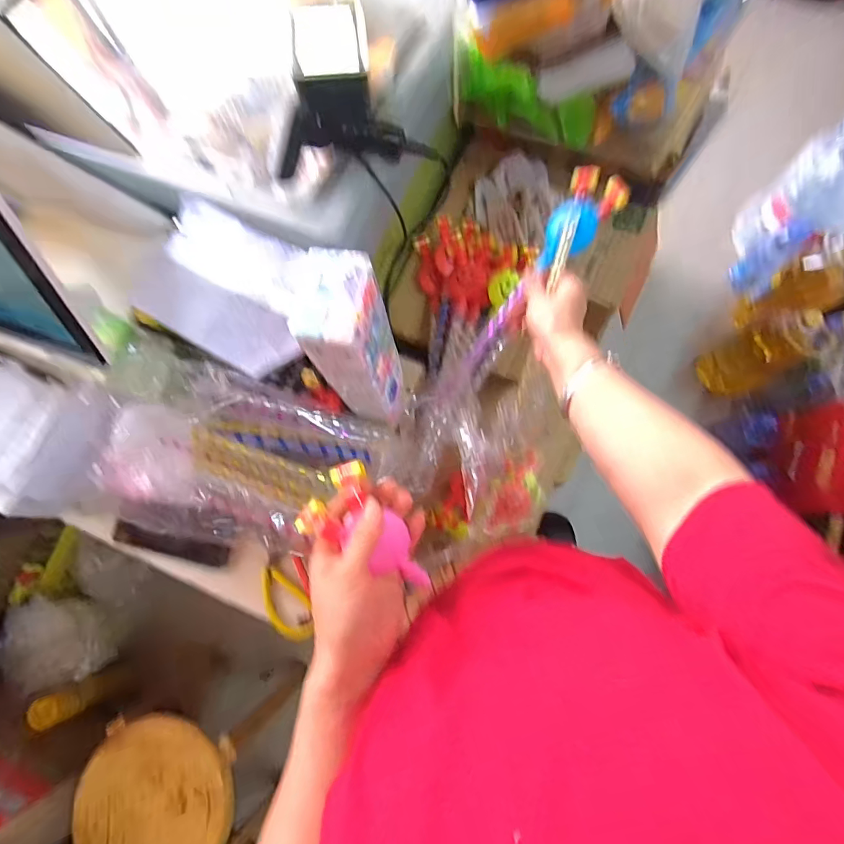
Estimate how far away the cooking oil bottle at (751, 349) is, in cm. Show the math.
Endpoints: (704, 389), (823, 314)
True size ≈ 36.3 cm
Size in the image = sqrt((823 - 704)^2 + (389 - 314)^2) = 141 px
Focal length ≈ 470 px
Depth = focal length * true size / size in the image = 470 * 36.3 / 141 = 121.0 cm
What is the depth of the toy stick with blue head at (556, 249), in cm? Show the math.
Endpoints: (598, 166), (454, 392)
True size ≈ 32.8 cm
Size in the image = sqrt((598 - 454)^2 + (392 - 166)^2) = 268 px
Depth = focal length * true size / size in the image = 470 * 32.8 / 268 = 57.5 cm
